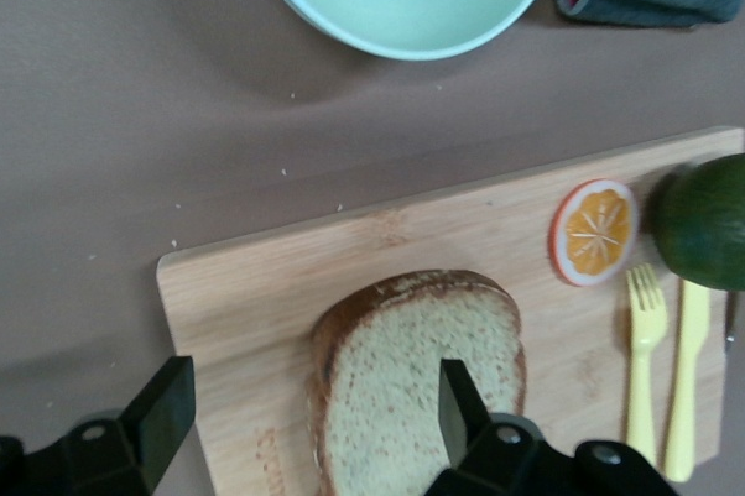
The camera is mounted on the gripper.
1. What's the fingertip-to-target distance if the target is the wooden cutting board at 262,273? Reply in plain English.
The straight-line distance between the gripper tips and the wooden cutting board at 262,273 is 5.4cm.
